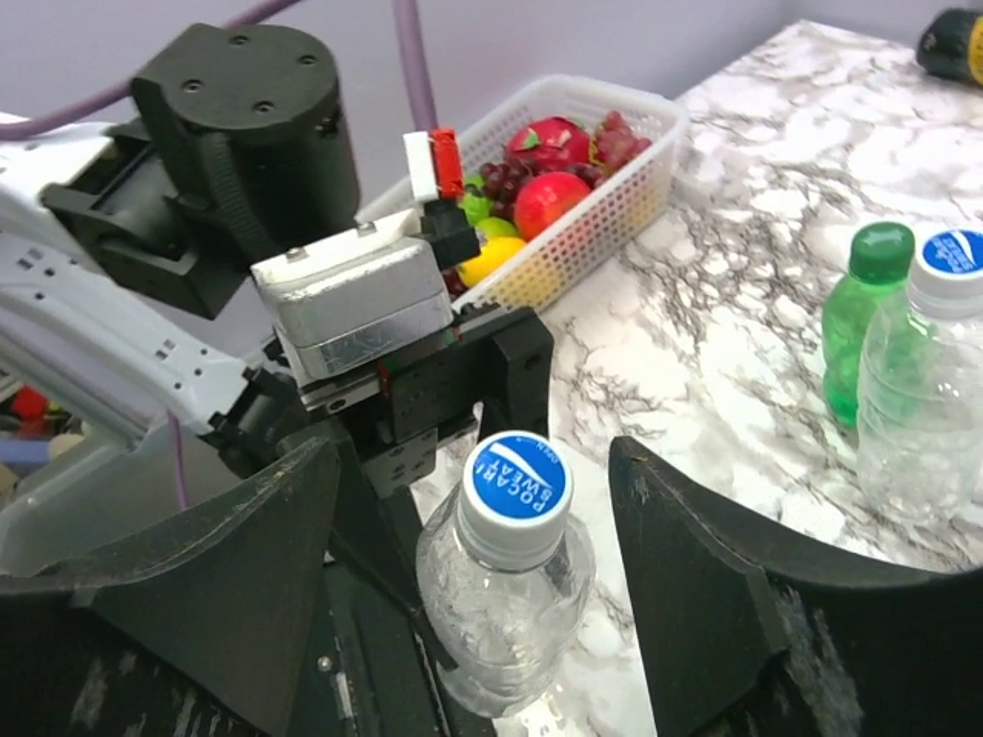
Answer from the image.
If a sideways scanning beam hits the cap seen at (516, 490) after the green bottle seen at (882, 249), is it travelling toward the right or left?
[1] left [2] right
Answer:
1
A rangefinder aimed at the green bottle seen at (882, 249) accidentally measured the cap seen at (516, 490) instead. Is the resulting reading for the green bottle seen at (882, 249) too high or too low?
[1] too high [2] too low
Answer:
2
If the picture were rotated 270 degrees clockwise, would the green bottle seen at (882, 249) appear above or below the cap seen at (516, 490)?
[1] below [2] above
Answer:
2
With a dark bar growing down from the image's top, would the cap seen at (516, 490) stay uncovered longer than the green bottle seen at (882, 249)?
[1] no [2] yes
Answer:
2
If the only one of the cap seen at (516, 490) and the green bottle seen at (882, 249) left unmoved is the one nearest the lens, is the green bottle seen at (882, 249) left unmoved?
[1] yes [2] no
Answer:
2
